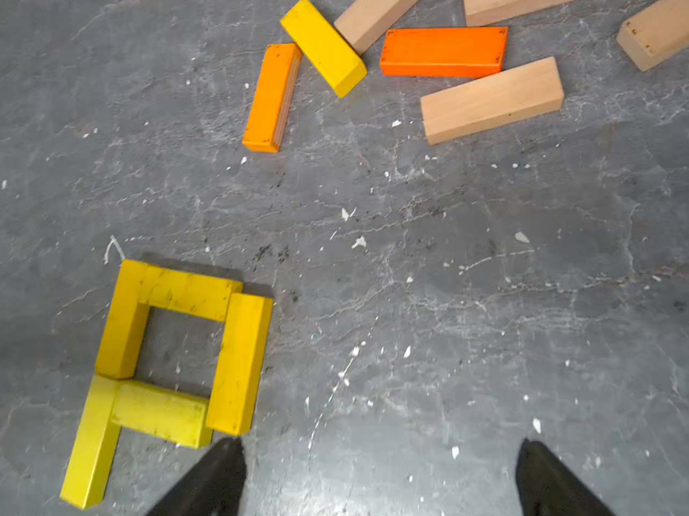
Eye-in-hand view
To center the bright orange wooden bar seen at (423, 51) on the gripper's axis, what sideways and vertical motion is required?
Right by 2.6 centimetres / up by 9.1 centimetres
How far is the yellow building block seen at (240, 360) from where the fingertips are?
About 19.5 centimetres
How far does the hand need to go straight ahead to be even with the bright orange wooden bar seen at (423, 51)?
About 23.6 centimetres
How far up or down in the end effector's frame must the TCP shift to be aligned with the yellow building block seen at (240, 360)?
Down by 9.4 centimetres
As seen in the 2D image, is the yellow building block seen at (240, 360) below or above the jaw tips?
Above
